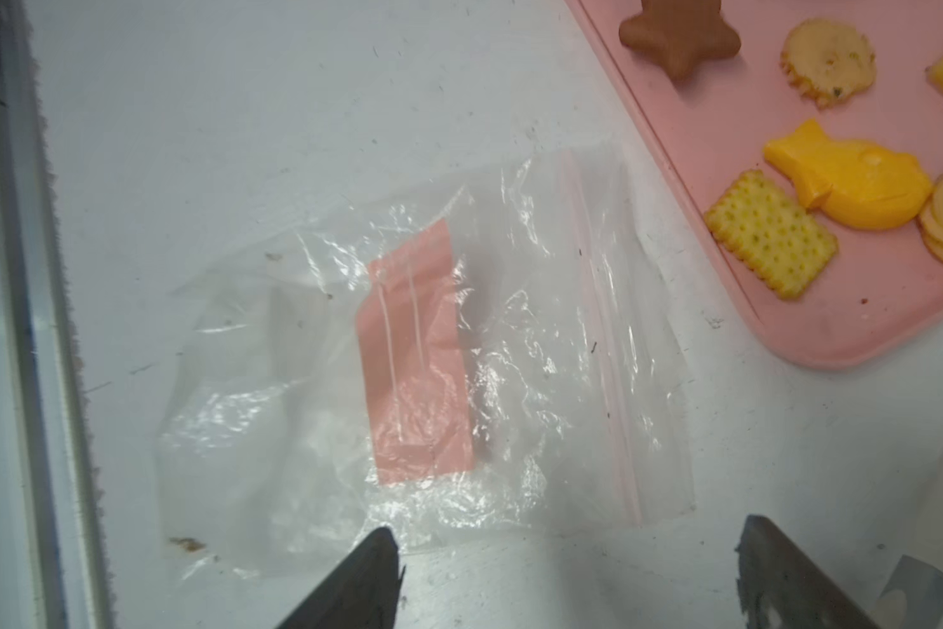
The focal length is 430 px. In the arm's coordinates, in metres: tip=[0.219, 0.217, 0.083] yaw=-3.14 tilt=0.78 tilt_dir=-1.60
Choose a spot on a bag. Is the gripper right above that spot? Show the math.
Bag: at (414, 357)
Spot straight below the gripper: (540, 509)
Offset right in the image: about -0.052 m
Offset up in the image: about 0.052 m
Image right, in the arm's axes = (cos(yaw), sin(yaw)) = (cos(-3.14), sin(-3.14)) = (-1.000, -0.002)
Image up, in the arm's axes = (-sin(yaw), cos(yaw)) = (0.002, -1.000)
Move = offset right * image right + offset up * image up = -0.052 * (-1.000, -0.002) + 0.052 * (0.002, -1.000) = (0.052, -0.052) m
Goal = tip + move = (0.219, 0.217) + (0.052, -0.052) = (0.271, 0.165) m
Distance to move = sqrt(0.052^2 + (-0.052)^2) = 0.074 m
Lined up (within 0.02 m)? 0.074 >= 0.02, so no
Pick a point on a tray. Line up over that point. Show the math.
Tray: at (824, 332)
Spot straight below the gripper: (540, 509)
Offset right in the image: about 0.113 m
Offset up in the image: about 0.063 m
Image right, in the arm's axes = (cos(yaw), sin(yaw)) = (cos(-3.14), sin(-3.14)) = (-1.000, -0.002)
Image up, in the arm's axes = (-sin(yaw), cos(yaw)) = (0.002, -1.000)
Move = offset right * image right + offset up * image up = 0.113 * (-1.000, -0.002) + 0.063 * (0.002, -1.000) = (-0.113, -0.063) m
Goal = tip + move = (0.219, 0.217) + (-0.113, -0.063) = (0.106, 0.154) m
Distance to move = sqrt((-0.113)^2 + (-0.063)^2) = 0.129 m
Lined up to begin with (within 0.02 m)? 0.129 >= 0.02, so no
